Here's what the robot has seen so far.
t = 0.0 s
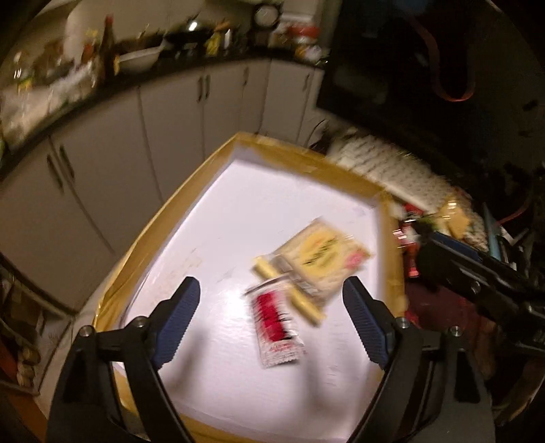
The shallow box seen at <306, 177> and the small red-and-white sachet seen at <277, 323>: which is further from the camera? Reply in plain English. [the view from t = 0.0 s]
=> The farther one is the shallow box.
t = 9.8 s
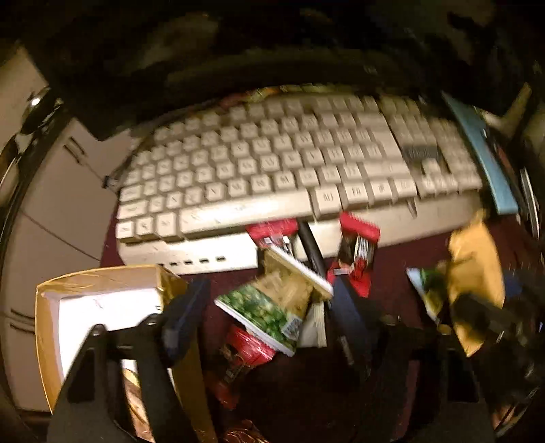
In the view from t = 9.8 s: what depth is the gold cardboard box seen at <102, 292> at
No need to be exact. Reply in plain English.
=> Estimated at 15 cm.
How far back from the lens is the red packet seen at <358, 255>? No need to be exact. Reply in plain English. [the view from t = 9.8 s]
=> Depth: 14 cm.
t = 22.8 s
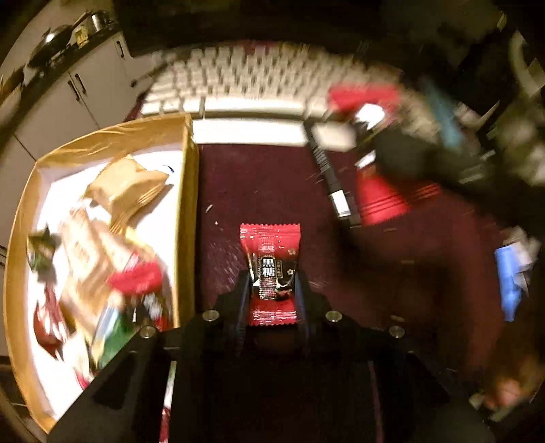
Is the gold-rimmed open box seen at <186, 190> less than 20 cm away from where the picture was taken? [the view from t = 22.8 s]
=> Yes
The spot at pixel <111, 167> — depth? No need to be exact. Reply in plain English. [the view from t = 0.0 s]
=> Its depth is about 60 cm.
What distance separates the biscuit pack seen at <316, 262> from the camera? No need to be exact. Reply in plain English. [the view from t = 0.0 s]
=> I'd say 18 cm.
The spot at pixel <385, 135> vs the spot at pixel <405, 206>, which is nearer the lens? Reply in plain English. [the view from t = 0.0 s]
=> Should be the spot at pixel <405, 206>.
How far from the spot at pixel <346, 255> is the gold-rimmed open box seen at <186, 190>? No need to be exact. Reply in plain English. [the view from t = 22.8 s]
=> Somewhere around 13 cm.
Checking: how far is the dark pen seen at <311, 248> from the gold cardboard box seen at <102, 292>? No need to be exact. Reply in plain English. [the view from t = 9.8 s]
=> It's about 20 cm.
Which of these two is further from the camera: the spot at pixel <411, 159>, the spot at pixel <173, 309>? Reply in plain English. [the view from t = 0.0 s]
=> It's the spot at pixel <411, 159>.
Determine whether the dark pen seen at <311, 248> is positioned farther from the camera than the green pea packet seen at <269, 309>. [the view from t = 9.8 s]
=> Yes
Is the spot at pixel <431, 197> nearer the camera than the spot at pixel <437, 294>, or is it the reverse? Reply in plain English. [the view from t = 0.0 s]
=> Closer: the spot at pixel <437, 294>
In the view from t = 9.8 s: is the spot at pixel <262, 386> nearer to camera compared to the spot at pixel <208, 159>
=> Yes
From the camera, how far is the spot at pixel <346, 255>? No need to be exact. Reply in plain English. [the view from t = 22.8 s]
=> The depth is 15 cm.
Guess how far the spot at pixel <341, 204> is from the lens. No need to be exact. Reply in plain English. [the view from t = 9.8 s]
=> It's 15 cm away.
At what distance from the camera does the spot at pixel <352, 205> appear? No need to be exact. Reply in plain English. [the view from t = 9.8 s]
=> That's 15 cm.
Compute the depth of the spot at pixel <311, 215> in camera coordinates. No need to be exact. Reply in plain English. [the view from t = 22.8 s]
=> I'd say 16 cm.
